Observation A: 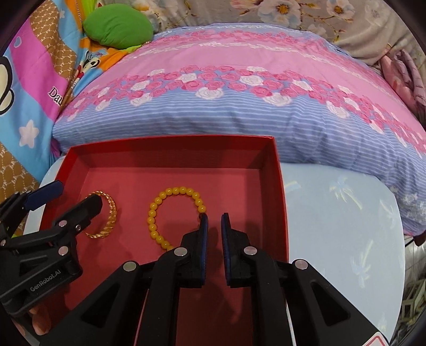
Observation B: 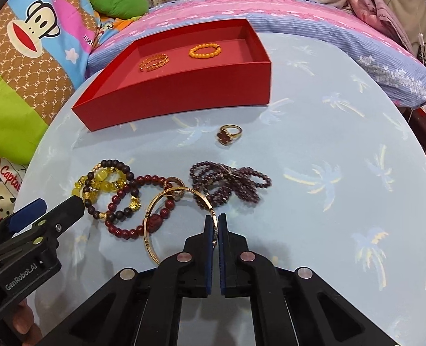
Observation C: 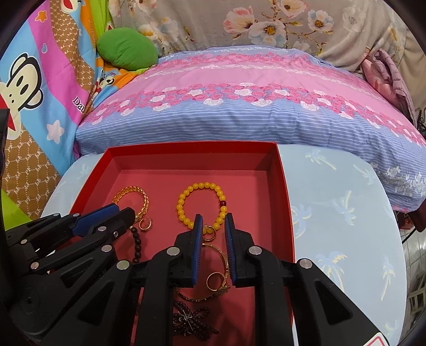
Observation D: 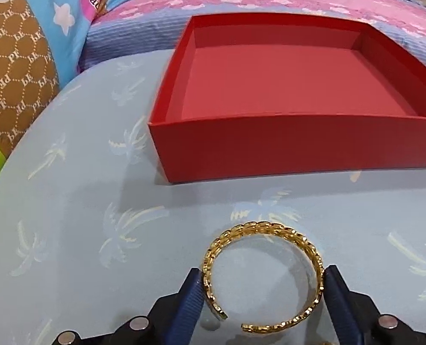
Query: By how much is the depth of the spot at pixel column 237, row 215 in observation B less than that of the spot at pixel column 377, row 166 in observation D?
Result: 30 millimetres.
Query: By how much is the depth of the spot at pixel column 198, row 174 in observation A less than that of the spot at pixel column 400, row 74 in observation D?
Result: 54 millimetres.
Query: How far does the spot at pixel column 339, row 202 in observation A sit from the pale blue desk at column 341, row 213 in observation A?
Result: Approximately 12 millimetres.
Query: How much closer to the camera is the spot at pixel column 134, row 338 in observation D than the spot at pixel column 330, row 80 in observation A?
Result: 173 millimetres.
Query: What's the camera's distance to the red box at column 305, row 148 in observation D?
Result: Approximately 146 millimetres.
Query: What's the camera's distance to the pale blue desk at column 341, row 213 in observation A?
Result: Approximately 136 millimetres.
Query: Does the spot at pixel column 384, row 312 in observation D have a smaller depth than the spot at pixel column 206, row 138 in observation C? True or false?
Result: True.
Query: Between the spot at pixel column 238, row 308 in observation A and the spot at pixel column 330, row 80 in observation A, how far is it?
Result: Approximately 419 millimetres.
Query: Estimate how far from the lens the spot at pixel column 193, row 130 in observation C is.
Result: Approximately 284 millimetres.
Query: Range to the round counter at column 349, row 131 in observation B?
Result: Approximately 146 millimetres.
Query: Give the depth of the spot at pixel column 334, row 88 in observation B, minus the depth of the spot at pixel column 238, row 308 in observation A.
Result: 78 millimetres.
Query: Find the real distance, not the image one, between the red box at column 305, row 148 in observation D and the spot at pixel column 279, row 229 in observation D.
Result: Approximately 50 millimetres.
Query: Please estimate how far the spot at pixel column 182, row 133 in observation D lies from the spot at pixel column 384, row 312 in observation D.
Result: Approximately 143 millimetres.
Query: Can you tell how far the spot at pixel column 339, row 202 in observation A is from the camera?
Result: Approximately 142 millimetres.
